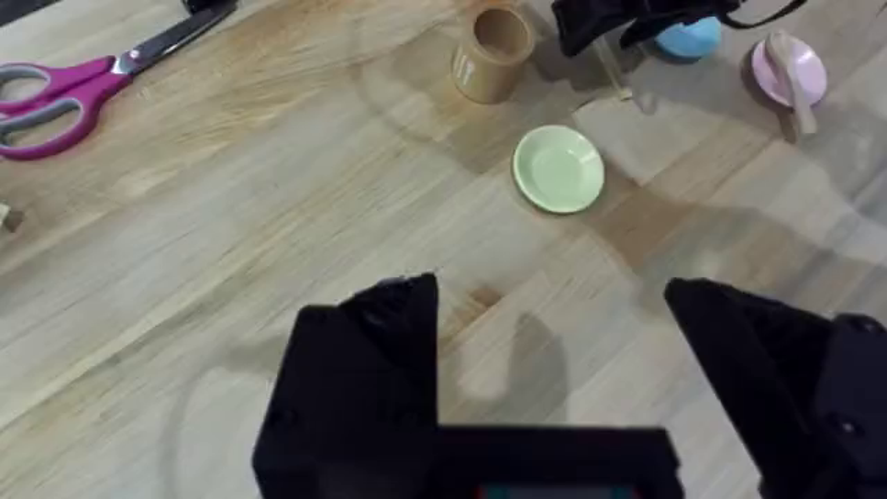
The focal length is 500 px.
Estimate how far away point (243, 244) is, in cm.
37.9
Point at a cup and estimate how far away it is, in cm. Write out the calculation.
Position in the image: (494, 50)
Opposite edges: (462, 41), (523, 65)
Span in pixels = sqrt((523 - 462)^2 + (65 - 41)^2) = 66 px
True span ≈ 5.1 cm
Depth = focal length * true span / span in pixels = 500 * 5.1 / 66 = 38.6 cm
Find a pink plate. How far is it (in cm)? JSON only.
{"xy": [811, 68], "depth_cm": 49.7}
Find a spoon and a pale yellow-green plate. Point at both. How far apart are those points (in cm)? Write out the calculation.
Spoon: at (778, 46), depth ≈ 49.2 cm
Pale yellow-green plate: at (559, 164), depth ≈ 43.3 cm
Offset across the image ≈ 26.0 cm
Depth offset = 49.2 - 43.3 = 5.9 cm
Straight-line distance = sqrt(offset across the image^2 + depth offset^2) = sqrt(26.0^2 + 5.9^2) = 26.7 cm
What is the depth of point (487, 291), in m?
0.400
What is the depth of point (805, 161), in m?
0.481
